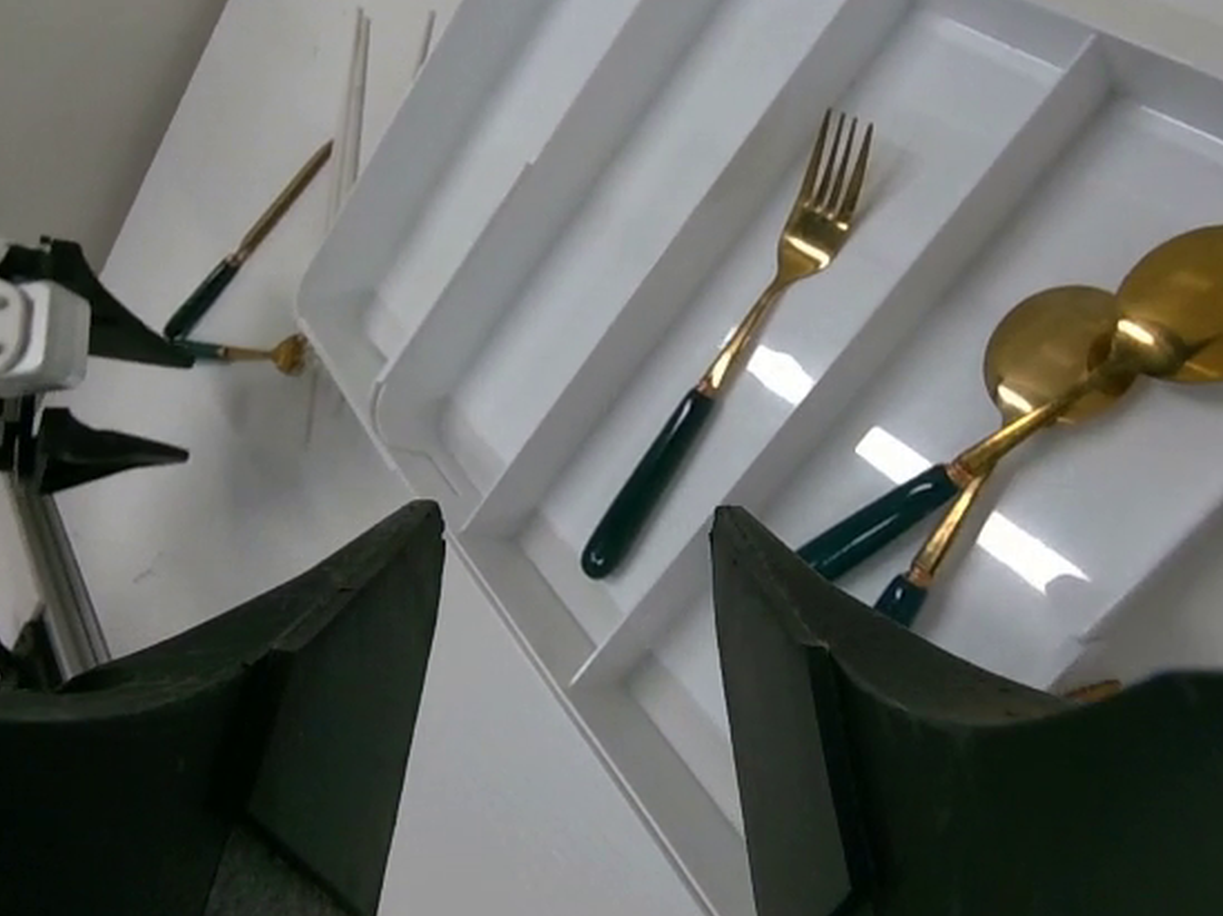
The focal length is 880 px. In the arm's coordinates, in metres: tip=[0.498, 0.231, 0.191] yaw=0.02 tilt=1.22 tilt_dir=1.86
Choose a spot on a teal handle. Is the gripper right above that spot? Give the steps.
Teal handle: at (903, 596)
Where the gripper would land: (897, 579)
Gap right in the picture ≈ 0.005 m
Gap up in the picture ≈ -0.006 m
Picture right, in the arm's axes = (cos(yaw), sin(yaw)) = (cos(0.02), sin(0.02)) = (1.000, 0.020)
Picture up, in the arm's axes = (-sin(yaw), cos(yaw)) = (-0.020, 1.000)
Move = gap right * picture right + gap up * picture up = 0.005 * (1.000, 0.020) + (-0.006) * (-0.020, 1.000) = (0.005, -0.006) m
Target = tip + move = (0.498, 0.231) + (0.005, -0.006) = (0.503, 0.225) m
Length of the move = sqrt(0.005^2 + (-0.006)^2) = 0.008 m
Lined up (within 0.02 m)? 0.008 < 0.02, so yes
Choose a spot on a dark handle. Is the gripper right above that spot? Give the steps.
Dark handle: at (636, 504)
Where the gripper would land: (897, 579)
Gap right in the picture ≈ -0.094 m
Gap up in the picture ≈ 0.032 m
Picture right, in the arm's axes = (cos(yaw), sin(yaw)) = (cos(0.02), sin(0.02)) = (1.000, 0.020)
Picture up, in the arm's axes = (-sin(yaw), cos(yaw)) = (-0.020, 1.000)
Move = gap right * picture right + gap up * picture up = -0.094 * (1.000, 0.020) + 0.032 * (-0.020, 1.000) = (-0.095, 0.030) m
Target = tip + move = (0.498, 0.231) + (-0.095, 0.030) = (0.403, 0.261) m
Length of the move = sqrt((-0.095)^2 + 0.030^2) = 0.100 m
Lined up (within 0.02 m)? 0.100 >= 0.02, so no
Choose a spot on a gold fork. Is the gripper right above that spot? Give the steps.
Gold fork: at (823, 215)
Where the gripper would land: (897, 579)
Gap right in the picture ≈ -0.014 m
Gap up in the picture ≈ 0.128 m
Picture right, in the arm's axes = (cos(yaw), sin(yaw)) = (cos(0.02), sin(0.02)) = (1.000, 0.020)
Picture up, in the arm's axes = (-sin(yaw), cos(yaw)) = (-0.020, 1.000)
Move = gap right * picture right + gap up * picture up = -0.014 * (1.000, 0.020) + 0.128 * (-0.020, 1.000) = (-0.017, 0.128) m
Target = tip + move = (0.498, 0.231) + (-0.017, 0.128) = (0.481, 0.359) m
Length of the move = sqrt((-0.017)^2 + 0.128^2) = 0.129 m
Lined up (within 0.02 m)? 0.129 >= 0.02, so no
